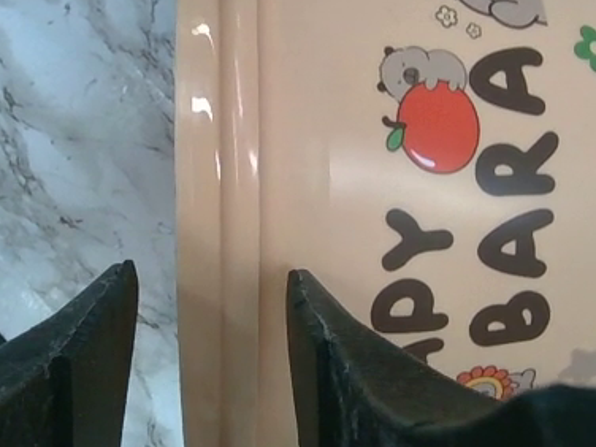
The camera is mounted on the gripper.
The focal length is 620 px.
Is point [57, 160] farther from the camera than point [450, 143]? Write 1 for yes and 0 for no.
1
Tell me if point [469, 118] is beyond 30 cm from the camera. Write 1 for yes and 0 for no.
0
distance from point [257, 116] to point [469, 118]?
5.1 cm
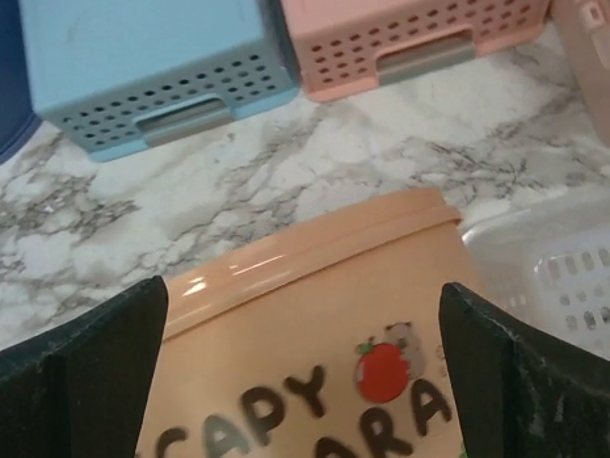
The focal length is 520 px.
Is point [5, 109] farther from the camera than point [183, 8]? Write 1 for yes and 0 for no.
1
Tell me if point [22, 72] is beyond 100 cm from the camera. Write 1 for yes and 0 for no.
0
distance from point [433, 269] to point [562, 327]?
13.3 cm
